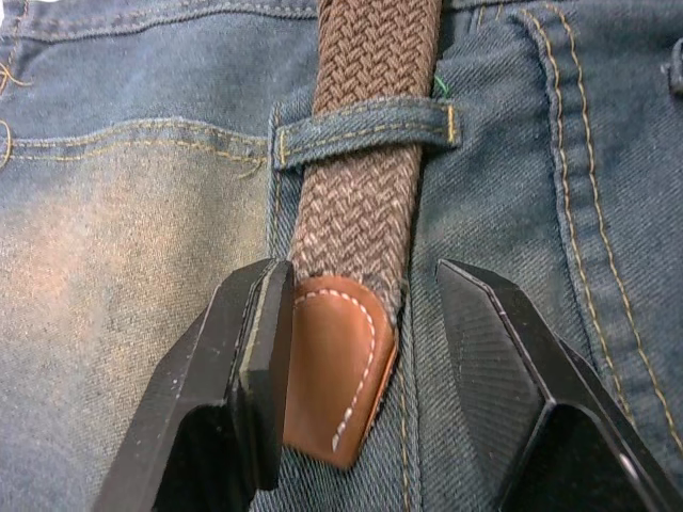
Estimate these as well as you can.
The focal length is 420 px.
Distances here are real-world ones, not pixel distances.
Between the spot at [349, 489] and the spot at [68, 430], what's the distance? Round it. about 3 inches
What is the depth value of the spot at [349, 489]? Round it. about 4 inches
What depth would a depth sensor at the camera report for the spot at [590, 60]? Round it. about 4 inches
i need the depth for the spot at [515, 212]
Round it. about 4 inches
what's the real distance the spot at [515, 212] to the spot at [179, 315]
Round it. about 4 inches
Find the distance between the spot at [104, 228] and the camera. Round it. about 5 inches
